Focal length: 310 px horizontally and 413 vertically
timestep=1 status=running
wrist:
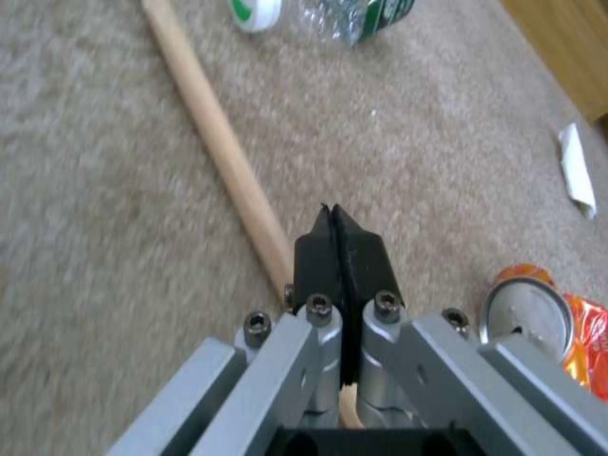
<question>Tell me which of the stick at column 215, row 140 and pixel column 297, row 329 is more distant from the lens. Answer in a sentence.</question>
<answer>The more distant is the stick at column 215, row 140.</answer>
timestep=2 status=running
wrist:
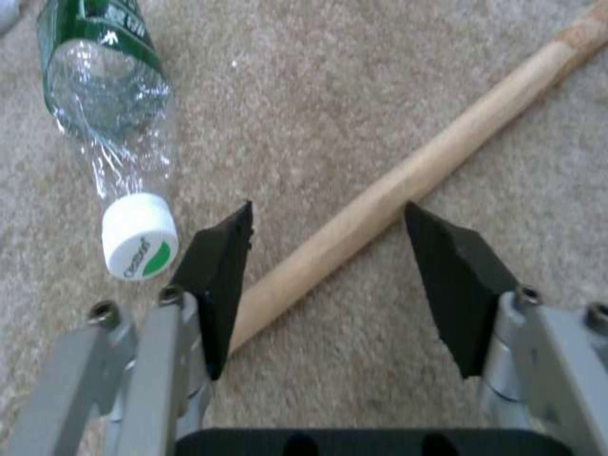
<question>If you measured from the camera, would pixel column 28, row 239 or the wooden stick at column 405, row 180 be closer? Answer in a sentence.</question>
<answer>The wooden stick at column 405, row 180 is nearer.</answer>
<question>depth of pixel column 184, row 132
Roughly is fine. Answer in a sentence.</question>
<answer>I'd say 20 cm.</answer>
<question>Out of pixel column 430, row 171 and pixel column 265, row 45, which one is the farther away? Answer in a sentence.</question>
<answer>I'd go with pixel column 265, row 45.</answer>
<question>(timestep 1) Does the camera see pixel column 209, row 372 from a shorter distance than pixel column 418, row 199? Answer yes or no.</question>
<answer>yes</answer>
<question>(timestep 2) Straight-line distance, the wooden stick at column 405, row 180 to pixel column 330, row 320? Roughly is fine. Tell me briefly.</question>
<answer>6 cm or so.</answer>
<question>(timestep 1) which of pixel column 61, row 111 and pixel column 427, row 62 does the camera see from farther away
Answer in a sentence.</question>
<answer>The more distant is pixel column 427, row 62.</answer>
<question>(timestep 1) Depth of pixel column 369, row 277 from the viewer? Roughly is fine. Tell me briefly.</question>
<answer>10 cm or so.</answer>
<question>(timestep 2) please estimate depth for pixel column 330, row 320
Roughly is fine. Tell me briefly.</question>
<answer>14 cm, roughly.</answer>
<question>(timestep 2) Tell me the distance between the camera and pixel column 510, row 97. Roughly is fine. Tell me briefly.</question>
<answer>Roughly 14 cm from the viewpoint.</answer>
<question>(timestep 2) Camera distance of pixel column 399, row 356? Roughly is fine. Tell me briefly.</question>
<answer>12 cm from the camera.</answer>
